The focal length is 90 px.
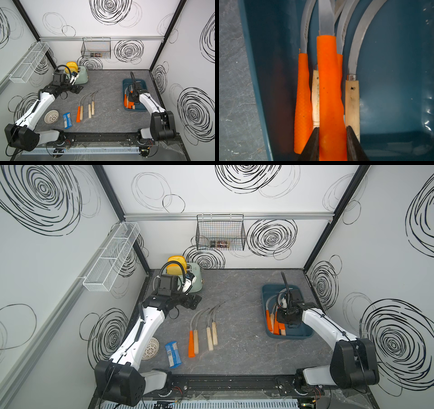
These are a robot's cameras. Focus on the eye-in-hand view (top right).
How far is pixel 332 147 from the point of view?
0.073 m

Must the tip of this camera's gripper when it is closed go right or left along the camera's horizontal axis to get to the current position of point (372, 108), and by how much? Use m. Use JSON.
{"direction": "right", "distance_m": 0.071}

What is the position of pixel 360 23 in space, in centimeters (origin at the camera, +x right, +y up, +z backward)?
(5.1, 7.9, -13.0)

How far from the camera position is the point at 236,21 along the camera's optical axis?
0.184 metres

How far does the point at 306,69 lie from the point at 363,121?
0.126 metres

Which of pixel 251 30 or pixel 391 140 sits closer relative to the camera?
pixel 251 30

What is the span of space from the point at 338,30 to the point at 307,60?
0.064 meters

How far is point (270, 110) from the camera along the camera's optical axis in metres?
0.113

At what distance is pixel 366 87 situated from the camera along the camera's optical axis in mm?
146

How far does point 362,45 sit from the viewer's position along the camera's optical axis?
5.52 inches

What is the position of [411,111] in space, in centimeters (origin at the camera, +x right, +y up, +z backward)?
(13.9, -4.8, -13.8)

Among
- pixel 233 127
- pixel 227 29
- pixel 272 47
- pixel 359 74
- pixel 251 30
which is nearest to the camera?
pixel 251 30

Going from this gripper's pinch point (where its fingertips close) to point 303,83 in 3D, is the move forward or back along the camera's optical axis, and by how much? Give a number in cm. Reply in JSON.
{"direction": "forward", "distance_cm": 4.5}

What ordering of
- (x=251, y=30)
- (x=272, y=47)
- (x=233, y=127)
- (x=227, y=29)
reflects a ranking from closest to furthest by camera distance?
(x=251, y=30)
(x=272, y=47)
(x=227, y=29)
(x=233, y=127)

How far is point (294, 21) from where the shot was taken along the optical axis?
15.0 centimetres

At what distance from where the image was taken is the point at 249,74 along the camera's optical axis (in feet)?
0.630

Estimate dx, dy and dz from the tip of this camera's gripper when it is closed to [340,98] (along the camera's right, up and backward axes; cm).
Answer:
(0.5, 3.6, 1.6)

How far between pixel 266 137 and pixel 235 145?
191mm

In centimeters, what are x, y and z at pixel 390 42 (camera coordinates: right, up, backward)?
(9.9, 5.4, -13.3)

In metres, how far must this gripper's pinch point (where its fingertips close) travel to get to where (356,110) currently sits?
0.051

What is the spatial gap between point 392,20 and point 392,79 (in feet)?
0.276

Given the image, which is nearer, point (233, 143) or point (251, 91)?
point (251, 91)

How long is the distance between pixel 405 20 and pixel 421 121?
15.1 cm

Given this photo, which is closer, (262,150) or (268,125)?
(268,125)

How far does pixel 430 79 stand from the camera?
0.123 metres

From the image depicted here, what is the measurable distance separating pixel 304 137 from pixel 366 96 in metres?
0.114

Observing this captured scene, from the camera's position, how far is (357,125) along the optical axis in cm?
13.1
